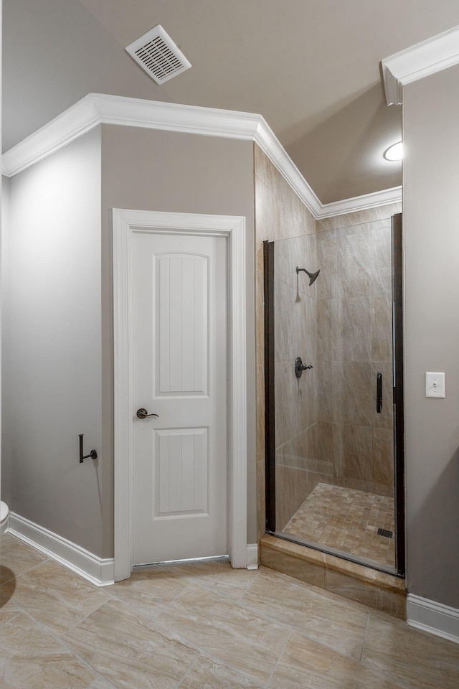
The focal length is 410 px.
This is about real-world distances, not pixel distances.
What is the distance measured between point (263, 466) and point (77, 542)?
118 centimetres

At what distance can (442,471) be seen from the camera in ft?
6.15

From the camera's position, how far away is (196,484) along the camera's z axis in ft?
7.94

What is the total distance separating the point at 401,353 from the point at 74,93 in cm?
218

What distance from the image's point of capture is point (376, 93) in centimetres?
218

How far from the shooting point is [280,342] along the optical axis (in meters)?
2.60

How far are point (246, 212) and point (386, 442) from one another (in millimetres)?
1522

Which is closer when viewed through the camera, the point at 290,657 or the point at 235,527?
the point at 290,657

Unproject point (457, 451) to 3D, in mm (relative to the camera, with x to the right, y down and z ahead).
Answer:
(1036, 483, 1840)

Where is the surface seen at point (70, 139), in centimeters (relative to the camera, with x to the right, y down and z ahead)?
(-95, -122, 242)

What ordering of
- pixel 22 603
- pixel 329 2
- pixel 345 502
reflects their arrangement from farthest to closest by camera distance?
pixel 345 502
pixel 22 603
pixel 329 2

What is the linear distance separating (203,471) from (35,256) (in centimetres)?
177

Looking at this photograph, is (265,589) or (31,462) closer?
(265,589)

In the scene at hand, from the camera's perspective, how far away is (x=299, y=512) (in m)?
2.56

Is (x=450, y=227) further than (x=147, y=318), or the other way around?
(x=147, y=318)

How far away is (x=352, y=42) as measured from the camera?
1859mm

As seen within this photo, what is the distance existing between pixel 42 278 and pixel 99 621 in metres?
1.97

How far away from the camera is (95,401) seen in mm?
2295

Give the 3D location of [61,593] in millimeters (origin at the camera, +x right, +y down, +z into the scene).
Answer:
(-892, 1321, 2150)

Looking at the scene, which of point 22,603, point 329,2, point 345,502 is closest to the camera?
point 329,2

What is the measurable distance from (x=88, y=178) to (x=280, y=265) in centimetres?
124

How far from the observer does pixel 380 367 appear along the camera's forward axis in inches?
89.0

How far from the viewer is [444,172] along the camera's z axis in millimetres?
1887
